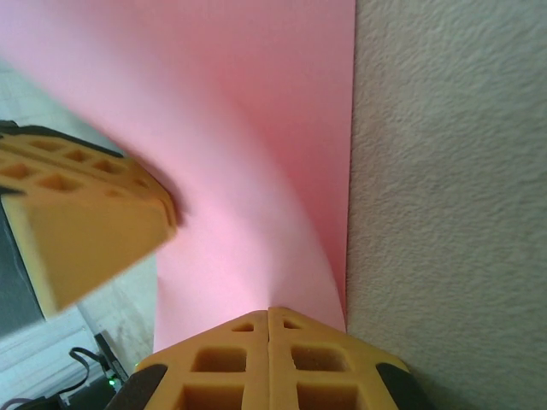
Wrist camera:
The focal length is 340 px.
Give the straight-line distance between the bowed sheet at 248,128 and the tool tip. 0.055 m
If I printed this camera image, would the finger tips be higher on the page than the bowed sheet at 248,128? no
